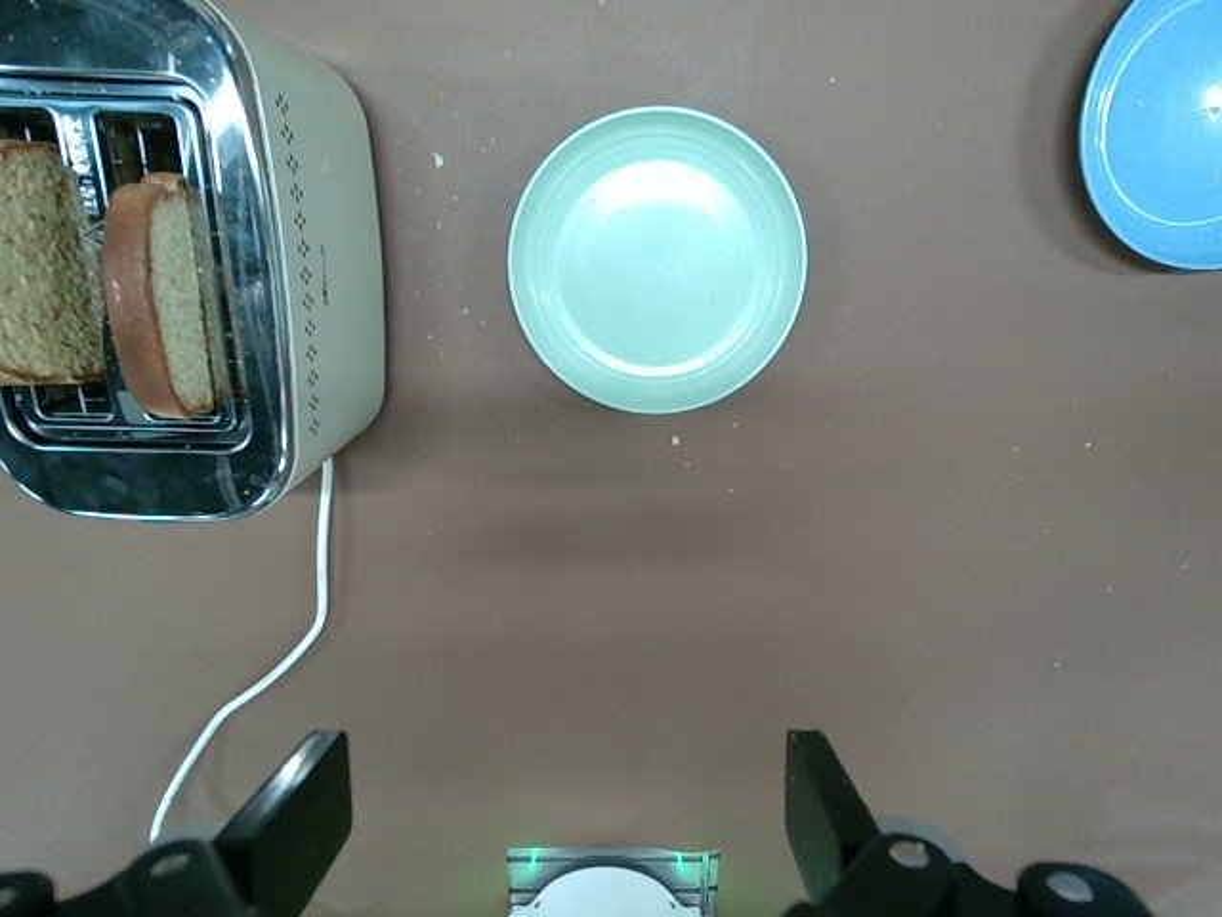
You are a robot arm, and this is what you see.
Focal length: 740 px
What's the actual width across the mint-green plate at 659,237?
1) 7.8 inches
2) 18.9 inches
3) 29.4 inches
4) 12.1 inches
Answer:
1
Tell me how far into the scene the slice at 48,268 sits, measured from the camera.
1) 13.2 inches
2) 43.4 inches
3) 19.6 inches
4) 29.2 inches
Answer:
1
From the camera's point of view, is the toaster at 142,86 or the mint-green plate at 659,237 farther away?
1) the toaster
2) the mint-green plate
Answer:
2
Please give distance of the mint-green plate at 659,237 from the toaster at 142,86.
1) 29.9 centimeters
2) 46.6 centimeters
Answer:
1
